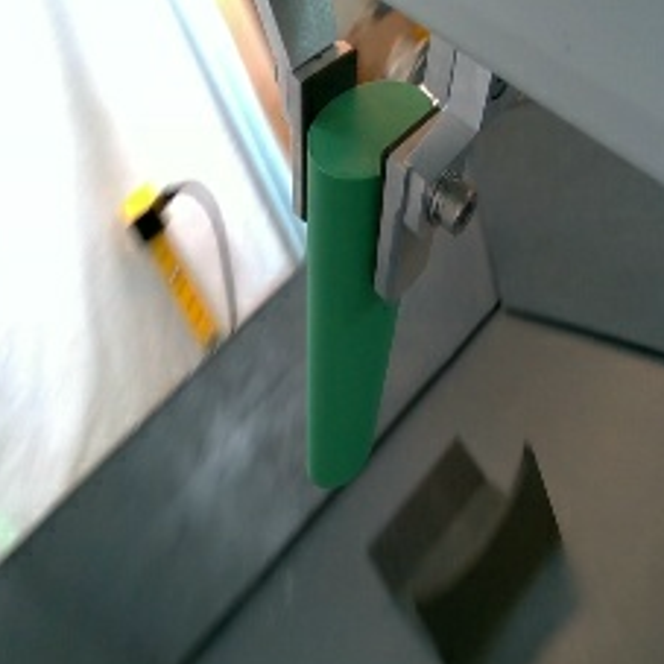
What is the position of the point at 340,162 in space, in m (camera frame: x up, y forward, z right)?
(0.034, 0.121, 0.002)

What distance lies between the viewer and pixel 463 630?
32.7 cm

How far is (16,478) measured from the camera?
586 millimetres

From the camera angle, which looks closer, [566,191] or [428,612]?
[428,612]

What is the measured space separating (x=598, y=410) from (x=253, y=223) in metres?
0.48

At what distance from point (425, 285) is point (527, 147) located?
18.3cm

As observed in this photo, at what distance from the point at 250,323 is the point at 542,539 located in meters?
0.40

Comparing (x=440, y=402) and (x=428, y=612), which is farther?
(x=440, y=402)

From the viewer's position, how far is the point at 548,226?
1.775 ft

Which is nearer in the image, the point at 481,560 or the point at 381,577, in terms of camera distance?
the point at 481,560

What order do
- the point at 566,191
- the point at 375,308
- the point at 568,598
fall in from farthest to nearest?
1. the point at 566,191
2. the point at 568,598
3. the point at 375,308

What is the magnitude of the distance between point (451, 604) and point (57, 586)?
43.9 centimetres

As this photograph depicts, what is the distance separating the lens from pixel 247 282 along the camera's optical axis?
695 millimetres

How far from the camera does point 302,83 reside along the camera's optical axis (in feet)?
0.40

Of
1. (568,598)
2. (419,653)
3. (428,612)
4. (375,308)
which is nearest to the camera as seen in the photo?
(375,308)

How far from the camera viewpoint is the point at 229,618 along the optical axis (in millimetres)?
498

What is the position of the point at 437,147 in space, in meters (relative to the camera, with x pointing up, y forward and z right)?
(0.032, 0.107, 0.025)

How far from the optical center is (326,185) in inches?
4.81

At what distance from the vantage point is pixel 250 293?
27.54 inches

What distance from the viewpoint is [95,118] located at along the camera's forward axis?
58.4 centimetres

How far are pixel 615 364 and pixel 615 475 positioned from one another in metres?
0.11

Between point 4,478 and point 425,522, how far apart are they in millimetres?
533

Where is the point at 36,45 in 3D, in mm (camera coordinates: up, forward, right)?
(265, 552, -364)
